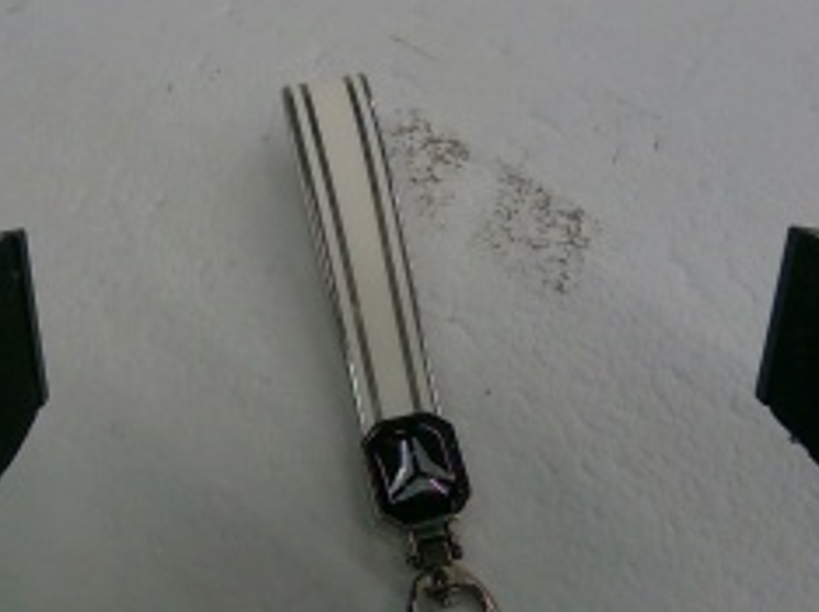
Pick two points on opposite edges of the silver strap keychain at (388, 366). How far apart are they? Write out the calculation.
True size ≈ 1.3 cm
Edge pixels: (352, 376), (424, 358)
Apparent size = √((424 − 352)² + (376 − 358)²) = 74 px
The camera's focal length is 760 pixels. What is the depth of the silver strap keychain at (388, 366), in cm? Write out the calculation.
Depth = focal length × true size / apparent size = 760 × 1.3 / 74 = 13.4 cm
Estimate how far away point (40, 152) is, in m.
0.170
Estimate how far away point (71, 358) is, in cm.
14.6
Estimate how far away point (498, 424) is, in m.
0.137
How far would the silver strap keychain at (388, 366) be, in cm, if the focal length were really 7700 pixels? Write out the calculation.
Depth = focal length × true size / apparent size = 7700 × 1.3 / 74 = 135.3 cm
